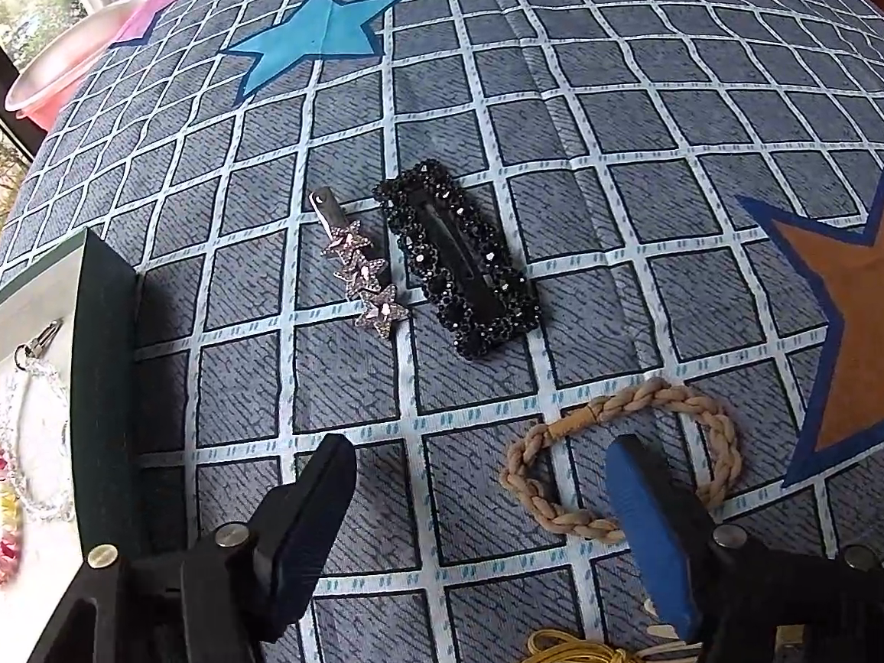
Query: I'd like to know the width of the black beaded hair clip at (483, 298).
Result: 0.029 m
Query: How much distance separates the camera from the silver star clip at (381, 309)?
Result: 0.143 m
Query: need distance the black beaded hair clip at (483, 298) to the silver star clip at (381, 309)
Result: 0.032 m
Query: What's the depth to the black beaded hair clip at (483, 298)?
Result: 0.139 m
